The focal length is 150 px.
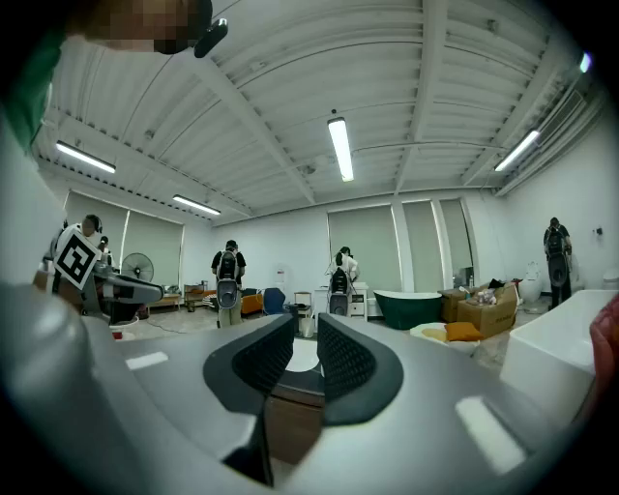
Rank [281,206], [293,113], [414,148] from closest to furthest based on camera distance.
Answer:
[293,113] → [414,148] → [281,206]

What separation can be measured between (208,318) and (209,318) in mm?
30

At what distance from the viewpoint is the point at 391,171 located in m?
2.378

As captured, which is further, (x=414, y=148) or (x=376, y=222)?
(x=376, y=222)

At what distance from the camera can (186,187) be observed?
2.146 meters

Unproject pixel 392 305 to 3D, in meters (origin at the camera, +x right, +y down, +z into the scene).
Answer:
(1.374, 0.992, 2.089)

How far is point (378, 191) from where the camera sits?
2830 millimetres

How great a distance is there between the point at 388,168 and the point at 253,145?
90.26 inches

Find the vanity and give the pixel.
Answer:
[299,386]

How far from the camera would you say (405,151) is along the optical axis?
1.773m

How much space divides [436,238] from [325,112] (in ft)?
10.274

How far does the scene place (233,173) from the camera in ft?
7.533

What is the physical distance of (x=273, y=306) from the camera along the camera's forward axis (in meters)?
2.411

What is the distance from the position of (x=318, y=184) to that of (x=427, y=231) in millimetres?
2527

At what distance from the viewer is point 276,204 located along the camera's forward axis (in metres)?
3.656

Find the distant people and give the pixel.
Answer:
[228,278]

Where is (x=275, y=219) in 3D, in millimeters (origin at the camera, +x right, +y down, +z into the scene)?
(-873, -651, 3859)

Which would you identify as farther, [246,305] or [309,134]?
[246,305]

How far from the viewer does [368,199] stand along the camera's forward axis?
3.149m
